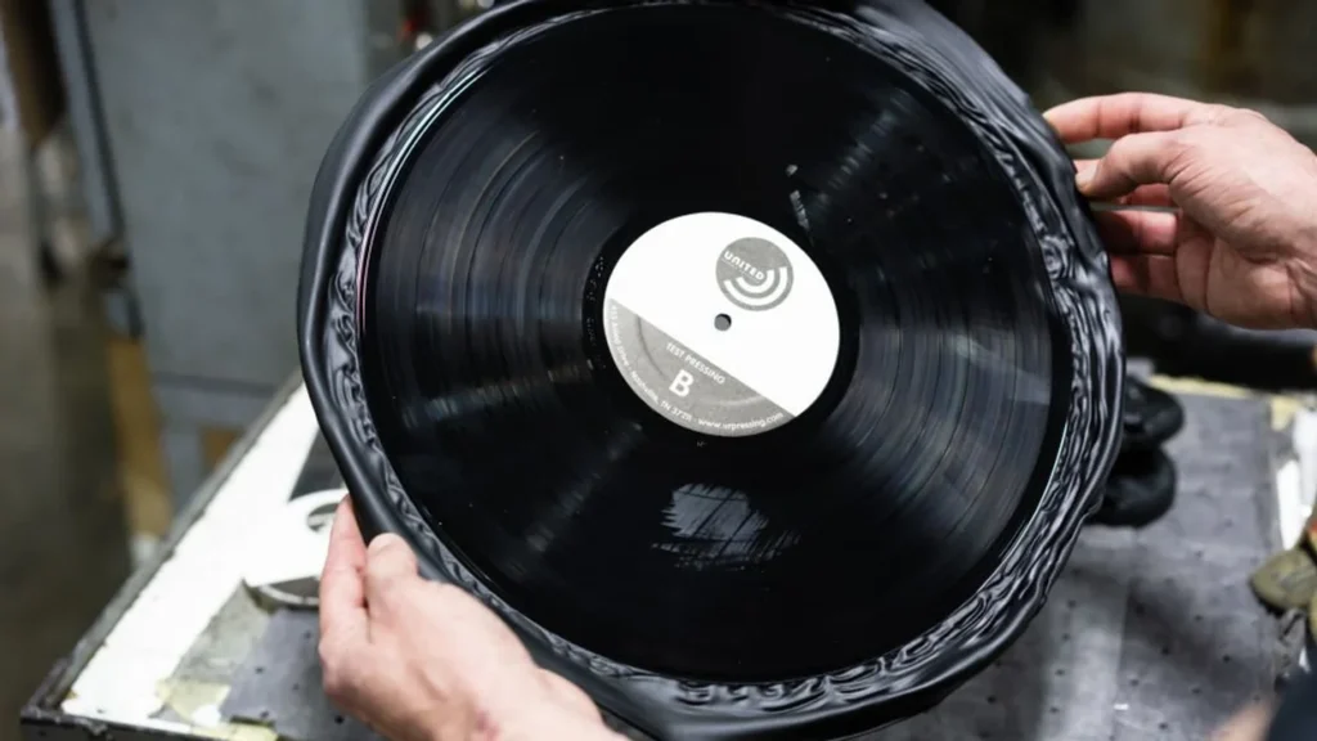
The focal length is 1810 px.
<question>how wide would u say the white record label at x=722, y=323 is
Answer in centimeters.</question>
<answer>10.0 centimeters</answer>
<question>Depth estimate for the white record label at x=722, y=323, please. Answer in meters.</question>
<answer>0.758 meters</answer>
